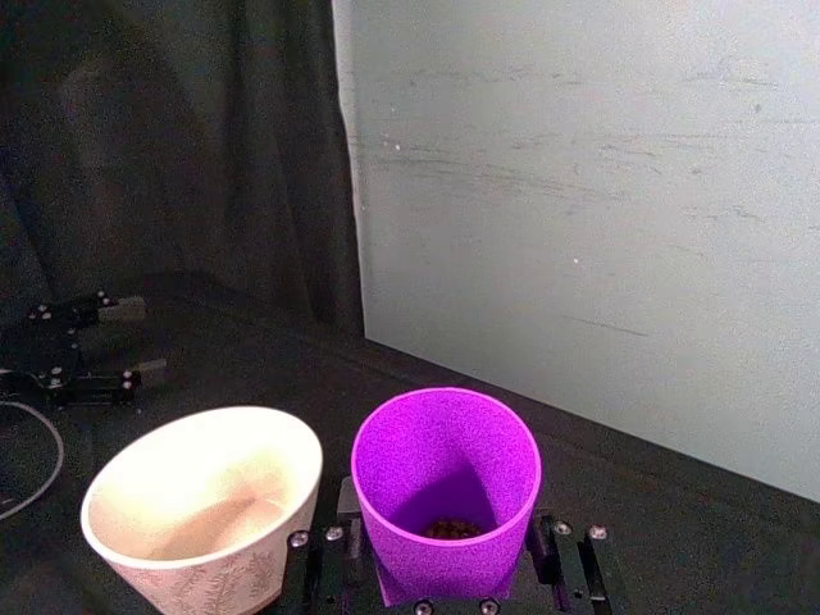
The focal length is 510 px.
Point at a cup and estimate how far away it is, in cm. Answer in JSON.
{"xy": [192, 513], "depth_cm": 34.9}
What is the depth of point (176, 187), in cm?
82.9
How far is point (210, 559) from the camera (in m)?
0.244
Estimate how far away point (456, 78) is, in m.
0.743
